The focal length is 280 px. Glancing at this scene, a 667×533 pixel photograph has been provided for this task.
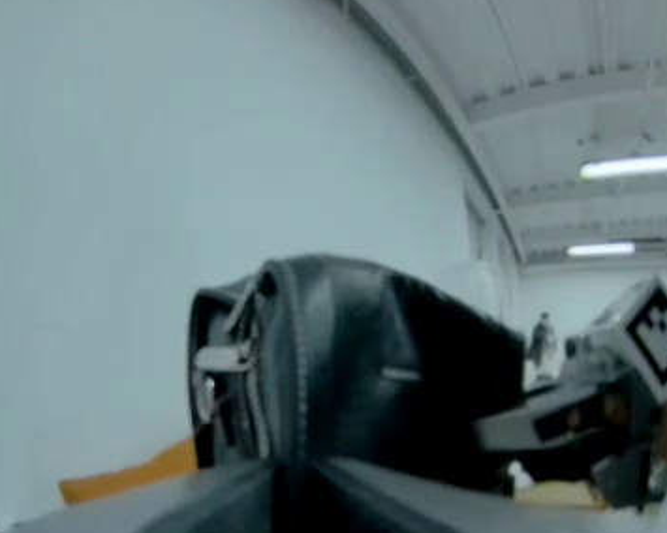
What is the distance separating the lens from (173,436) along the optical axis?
1.413 ft

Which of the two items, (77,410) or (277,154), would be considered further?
(277,154)

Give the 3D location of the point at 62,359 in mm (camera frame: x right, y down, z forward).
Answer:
(-431, 132, 314)

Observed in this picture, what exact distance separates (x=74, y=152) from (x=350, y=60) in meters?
1.281

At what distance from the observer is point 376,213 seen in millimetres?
1170

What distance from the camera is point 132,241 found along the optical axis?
0.446m

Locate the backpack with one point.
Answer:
(365, 374)

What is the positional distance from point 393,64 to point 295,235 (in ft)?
5.300

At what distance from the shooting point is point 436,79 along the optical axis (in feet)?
5.847

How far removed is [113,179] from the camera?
16.88 inches

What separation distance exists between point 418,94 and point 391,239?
4.574 ft

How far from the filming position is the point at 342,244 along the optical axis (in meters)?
0.958

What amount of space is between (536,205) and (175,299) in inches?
168.92

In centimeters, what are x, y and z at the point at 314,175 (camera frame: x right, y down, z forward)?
(-5.5, -28.8, 89.3)

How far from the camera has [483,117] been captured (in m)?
2.136

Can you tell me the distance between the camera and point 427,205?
5.426 feet

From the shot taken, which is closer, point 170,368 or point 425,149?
point 170,368

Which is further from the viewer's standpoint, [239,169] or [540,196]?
[540,196]
